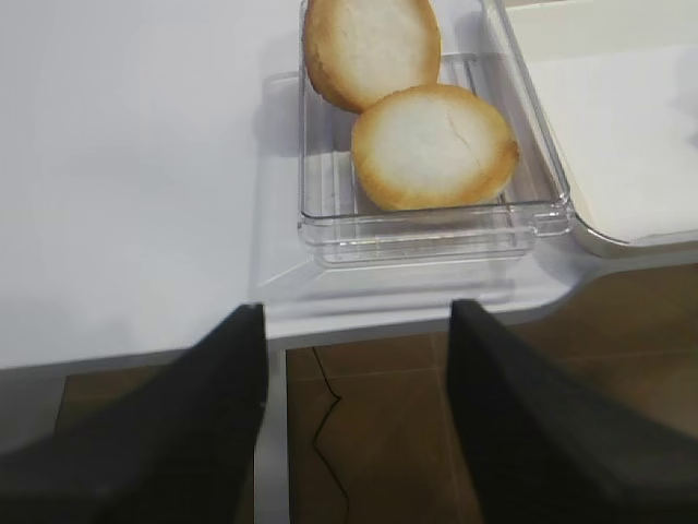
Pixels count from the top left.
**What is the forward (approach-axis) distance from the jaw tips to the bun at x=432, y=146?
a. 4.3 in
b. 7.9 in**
b

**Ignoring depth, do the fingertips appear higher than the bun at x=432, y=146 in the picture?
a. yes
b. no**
b

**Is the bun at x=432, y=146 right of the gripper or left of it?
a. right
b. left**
a

